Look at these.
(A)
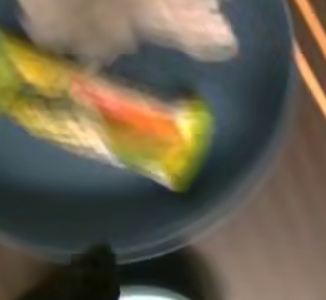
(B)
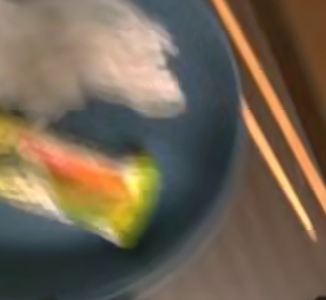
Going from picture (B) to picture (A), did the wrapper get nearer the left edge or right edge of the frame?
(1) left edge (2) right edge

(2) right edge

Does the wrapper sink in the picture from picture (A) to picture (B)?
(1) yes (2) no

(1) yes

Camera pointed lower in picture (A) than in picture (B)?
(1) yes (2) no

(1) yes

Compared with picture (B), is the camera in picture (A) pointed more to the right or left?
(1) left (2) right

(1) left

